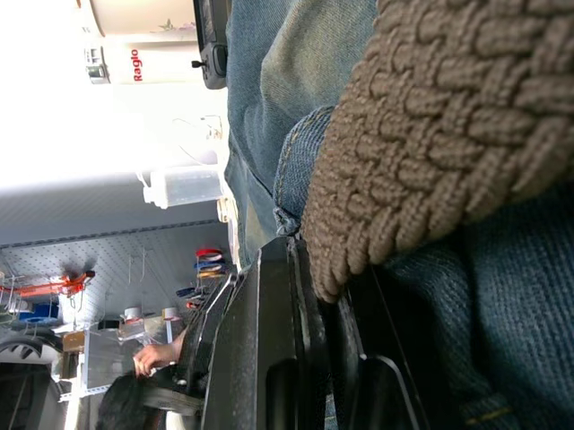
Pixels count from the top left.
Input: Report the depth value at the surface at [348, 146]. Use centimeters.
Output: 6.4 centimeters
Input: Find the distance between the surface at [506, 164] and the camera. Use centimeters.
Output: 5.1 centimeters
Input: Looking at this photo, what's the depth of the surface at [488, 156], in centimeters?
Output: 5.3 centimeters
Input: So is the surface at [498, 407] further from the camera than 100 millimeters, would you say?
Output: no
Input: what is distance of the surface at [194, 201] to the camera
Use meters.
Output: 0.733 meters
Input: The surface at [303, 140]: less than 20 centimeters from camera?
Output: yes
